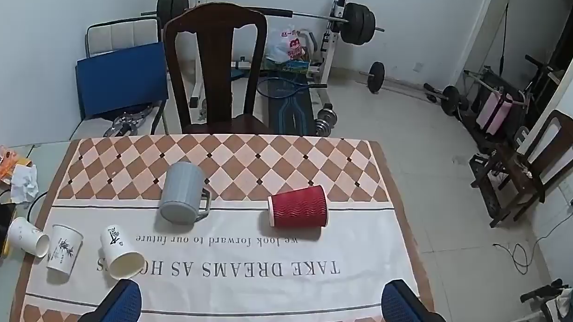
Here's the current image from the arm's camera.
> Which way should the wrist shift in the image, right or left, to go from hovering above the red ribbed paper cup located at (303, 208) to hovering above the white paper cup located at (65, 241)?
left
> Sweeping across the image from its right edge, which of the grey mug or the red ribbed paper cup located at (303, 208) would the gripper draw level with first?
the red ribbed paper cup
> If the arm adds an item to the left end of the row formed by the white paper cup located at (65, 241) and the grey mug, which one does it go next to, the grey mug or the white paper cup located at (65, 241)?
the white paper cup
